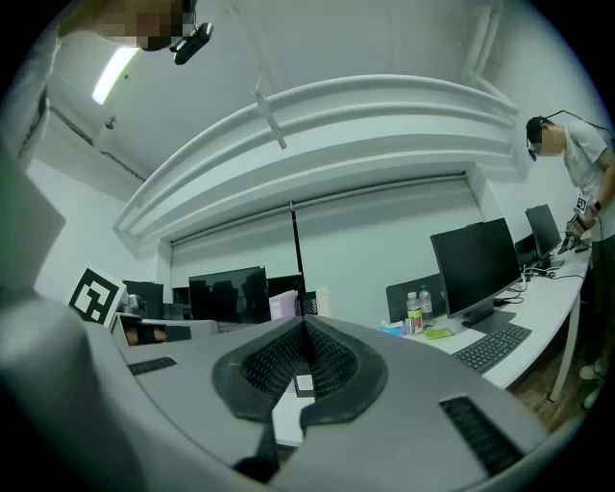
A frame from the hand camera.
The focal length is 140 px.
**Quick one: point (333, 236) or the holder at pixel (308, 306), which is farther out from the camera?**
point (333, 236)

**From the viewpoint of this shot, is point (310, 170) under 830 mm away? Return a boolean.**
False

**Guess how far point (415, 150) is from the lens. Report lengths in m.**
0.926

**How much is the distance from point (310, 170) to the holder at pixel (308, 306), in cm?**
97.7

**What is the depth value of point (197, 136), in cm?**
67.7

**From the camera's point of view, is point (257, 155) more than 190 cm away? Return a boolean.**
False

